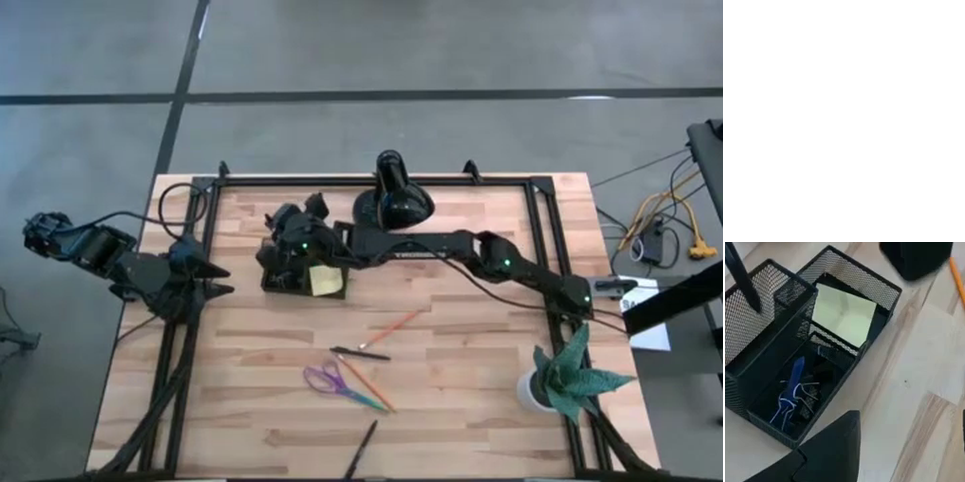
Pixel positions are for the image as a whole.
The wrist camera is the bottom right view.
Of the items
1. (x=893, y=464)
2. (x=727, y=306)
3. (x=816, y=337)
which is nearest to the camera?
(x=727, y=306)

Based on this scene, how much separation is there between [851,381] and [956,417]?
119mm

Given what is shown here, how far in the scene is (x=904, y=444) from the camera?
0.300m

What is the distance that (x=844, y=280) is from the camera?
0.373m

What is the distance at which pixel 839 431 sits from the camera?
87 millimetres

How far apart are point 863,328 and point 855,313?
2.2 centimetres

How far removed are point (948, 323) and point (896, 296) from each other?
76 mm

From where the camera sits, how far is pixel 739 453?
288mm

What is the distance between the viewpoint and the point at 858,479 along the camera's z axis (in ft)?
0.929

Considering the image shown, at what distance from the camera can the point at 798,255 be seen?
1.294 feet

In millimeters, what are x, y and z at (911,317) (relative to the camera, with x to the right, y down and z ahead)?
(81, -54, 367)

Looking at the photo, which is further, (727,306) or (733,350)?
(733,350)

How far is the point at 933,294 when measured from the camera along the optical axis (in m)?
0.386

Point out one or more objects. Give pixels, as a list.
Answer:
- black wire-mesh organizer [782,353]

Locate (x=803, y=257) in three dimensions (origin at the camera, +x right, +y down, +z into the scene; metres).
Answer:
(-0.050, -0.129, 0.393)

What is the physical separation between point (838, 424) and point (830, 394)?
206 millimetres

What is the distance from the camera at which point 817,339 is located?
0.338 metres

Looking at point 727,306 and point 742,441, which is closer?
point 727,306
